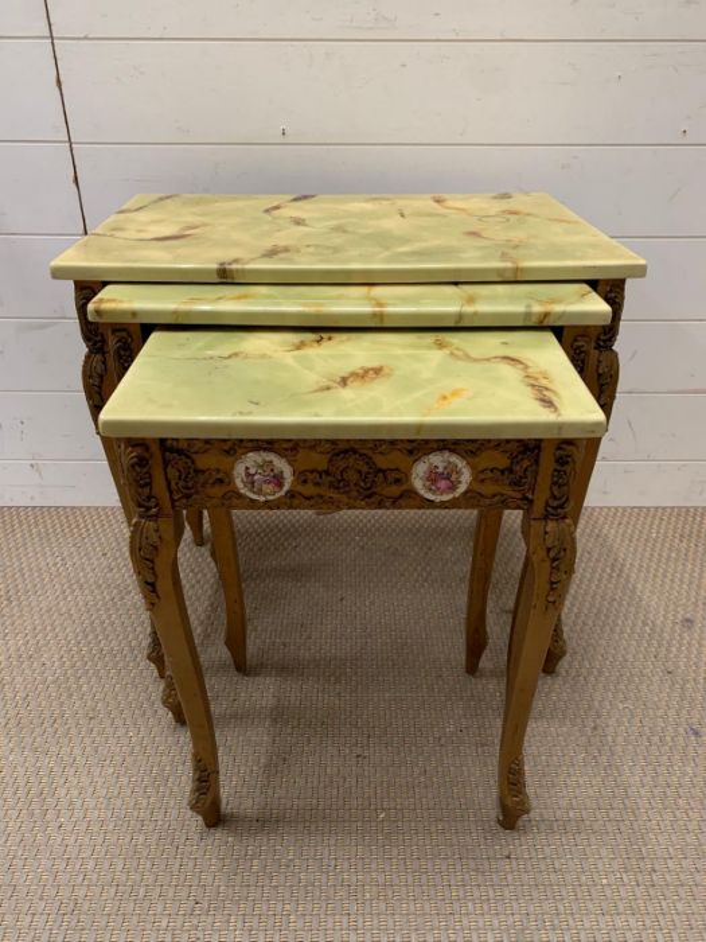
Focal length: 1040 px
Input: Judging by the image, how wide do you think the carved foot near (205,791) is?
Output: 31 millimetres
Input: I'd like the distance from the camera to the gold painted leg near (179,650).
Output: 927 millimetres
